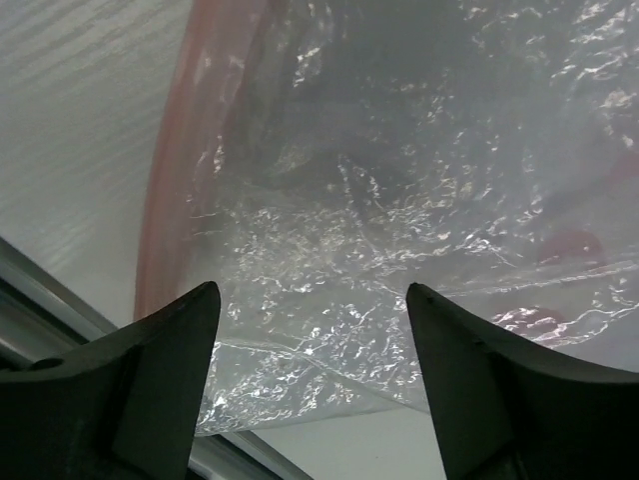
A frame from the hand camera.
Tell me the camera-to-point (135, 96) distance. Depth: 12.2 centimetres.
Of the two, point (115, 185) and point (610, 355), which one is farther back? Point (610, 355) is further away.
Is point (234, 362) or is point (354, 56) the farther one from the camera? Looks like point (234, 362).
